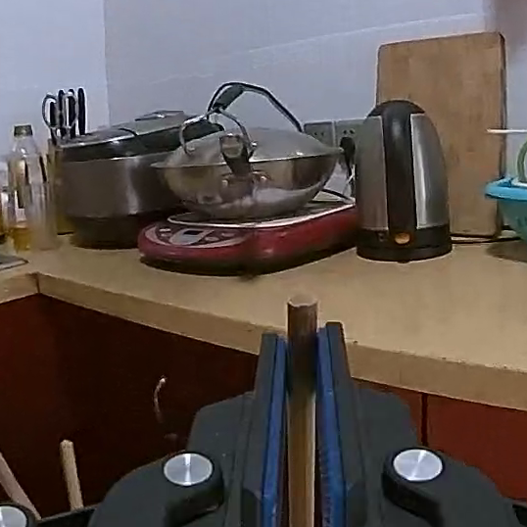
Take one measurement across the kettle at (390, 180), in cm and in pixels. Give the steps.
True size ≈ 13.2 cm
Endpoints: (356, 182), (446, 178)
Size in the image = √((446 − 356)² + (182 − 178)²) = 90 px
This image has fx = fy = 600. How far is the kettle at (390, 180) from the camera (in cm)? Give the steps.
Depth = focal length × true size ÷ size in the image = 600 × 13.2 ÷ 90 = 88.0 cm
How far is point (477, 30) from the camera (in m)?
1.01
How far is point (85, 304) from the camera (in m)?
0.86
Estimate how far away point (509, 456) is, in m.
0.48
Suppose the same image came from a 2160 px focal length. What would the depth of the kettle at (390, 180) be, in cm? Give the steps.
Depth = focal length × true size ÷ size in the image = 2160 × 13.2 ÷ 90 = 316.8 cm
